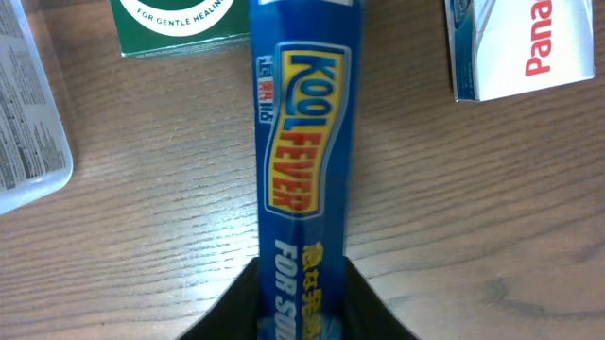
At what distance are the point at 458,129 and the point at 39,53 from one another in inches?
8.89

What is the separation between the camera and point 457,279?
0.597 feet

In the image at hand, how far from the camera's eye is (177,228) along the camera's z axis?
0.180 m

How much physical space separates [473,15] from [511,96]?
0.185 feet

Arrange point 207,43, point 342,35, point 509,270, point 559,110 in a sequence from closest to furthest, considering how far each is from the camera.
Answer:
1. point 342,35
2. point 207,43
3. point 559,110
4. point 509,270

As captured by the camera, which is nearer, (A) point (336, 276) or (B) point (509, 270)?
(A) point (336, 276)

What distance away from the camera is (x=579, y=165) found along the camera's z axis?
165 millimetres

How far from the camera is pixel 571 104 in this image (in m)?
0.159

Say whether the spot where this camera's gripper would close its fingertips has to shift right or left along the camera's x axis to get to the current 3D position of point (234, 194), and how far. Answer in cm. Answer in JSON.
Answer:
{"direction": "left", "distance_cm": 3.7}

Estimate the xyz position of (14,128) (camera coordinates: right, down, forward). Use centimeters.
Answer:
(-12.4, -1.7, 13.2)

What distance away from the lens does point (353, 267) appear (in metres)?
0.085

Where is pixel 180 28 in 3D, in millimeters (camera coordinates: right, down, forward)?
(-52, -61, 132)

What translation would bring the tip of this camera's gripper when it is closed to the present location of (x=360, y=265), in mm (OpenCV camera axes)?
(36, 23, 87)

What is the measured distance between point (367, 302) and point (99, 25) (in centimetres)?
18.1

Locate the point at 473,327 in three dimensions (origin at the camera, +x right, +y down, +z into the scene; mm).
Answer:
(108, 99, 189)

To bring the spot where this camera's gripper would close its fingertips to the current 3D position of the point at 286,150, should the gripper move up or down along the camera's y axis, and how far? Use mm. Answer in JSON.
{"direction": "up", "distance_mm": 38}

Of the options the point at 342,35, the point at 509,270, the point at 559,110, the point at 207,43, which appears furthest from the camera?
the point at 509,270

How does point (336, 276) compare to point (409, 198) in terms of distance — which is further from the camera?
point (409, 198)

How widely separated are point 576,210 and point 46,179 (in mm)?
281

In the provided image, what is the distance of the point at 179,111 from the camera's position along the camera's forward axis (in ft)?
0.542

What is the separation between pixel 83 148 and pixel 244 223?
0.326 feet

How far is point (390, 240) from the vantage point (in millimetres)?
178

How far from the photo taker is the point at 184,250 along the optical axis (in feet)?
0.599

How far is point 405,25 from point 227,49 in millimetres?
91

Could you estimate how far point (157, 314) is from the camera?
0.631 ft

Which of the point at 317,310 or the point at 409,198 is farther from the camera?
the point at 409,198

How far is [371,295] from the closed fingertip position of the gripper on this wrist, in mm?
31
